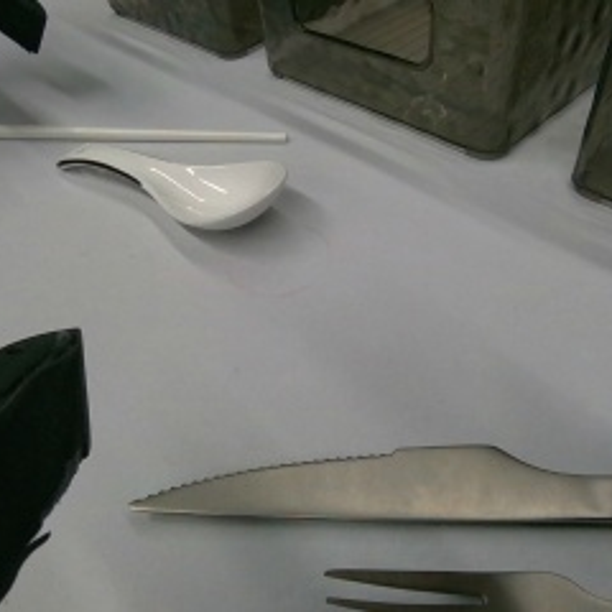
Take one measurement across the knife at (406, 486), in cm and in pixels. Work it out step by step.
Actual size ≈ 1.9 cm
Endpoints: (406, 521), (408, 450)
Size in pixels = √((408 − 406)² + (521 − 450)²) = 71 px
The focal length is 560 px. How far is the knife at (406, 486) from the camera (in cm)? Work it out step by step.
Distance from the camera = focal length × actual size ÷ size in pixels = 560 × 1.9 ÷ 71 = 15.0 cm
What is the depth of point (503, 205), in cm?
21.2
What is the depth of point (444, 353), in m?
0.171
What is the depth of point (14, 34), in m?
0.291
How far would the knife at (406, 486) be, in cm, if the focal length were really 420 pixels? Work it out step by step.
Distance from the camera = focal length × actual size ÷ size in pixels = 420 × 1.9 ÷ 71 = 11.2 cm
